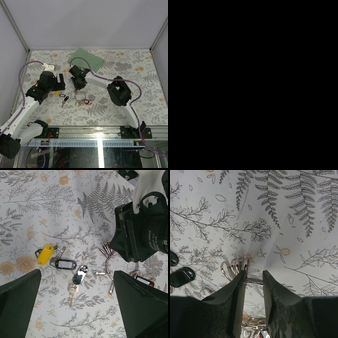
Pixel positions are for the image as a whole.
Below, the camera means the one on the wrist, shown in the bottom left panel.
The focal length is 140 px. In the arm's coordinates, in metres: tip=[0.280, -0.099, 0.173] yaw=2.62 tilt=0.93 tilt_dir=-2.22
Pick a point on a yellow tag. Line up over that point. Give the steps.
Yellow tag: at (44, 254)
Where the gripper would land: (65, 266)
Error right in the image ≈ -0.044 m
Error up in the image ≈ 0.028 m
Image right, in the arm's axes = (cos(yaw), sin(yaw)) = (cos(2.62), sin(2.62)) = (-0.867, 0.498)
Image up, in the arm's axes = (-sin(yaw), cos(yaw)) = (-0.498, -0.867)
Move = error right × image right + error up × image up = -0.044 × (-0.867, 0.498) + 0.028 × (-0.498, -0.867) = (0.024, -0.046) m
New position = tip + move = (0.280, -0.099) + (0.024, -0.046) = (0.304, -0.145) m
Length of the move = √(0.024² + (-0.046)²) = 0.052 m
Lined up before the move (within 0.02 m)? 0.052 ≥ 0.02, so no
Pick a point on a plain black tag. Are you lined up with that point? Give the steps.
Plain black tag: at (80, 274)
Where the gripper would land: (65, 266)
Error right in the image ≈ 0.035 m
Error up in the image ≈ -0.017 m
Image right, in the arm's axes = (cos(yaw), sin(yaw)) = (cos(2.62), sin(2.62)) = (-0.867, 0.498)
Image up, in the arm's axes = (-sin(yaw), cos(yaw)) = (-0.498, -0.867)
Move = error right × image right + error up × image up = 0.035 × (-0.867, 0.498) + (-0.017) × (-0.498, -0.867) = (-0.022, 0.032) m
New position = tip + move = (0.280, -0.099) + (-0.022, 0.032) = (0.258, -0.067) m
Length of the move = √((-0.022)² + 0.032²) = 0.039 m
Lined up (within 0.02 m)? 0.039 ≥ 0.02, so no
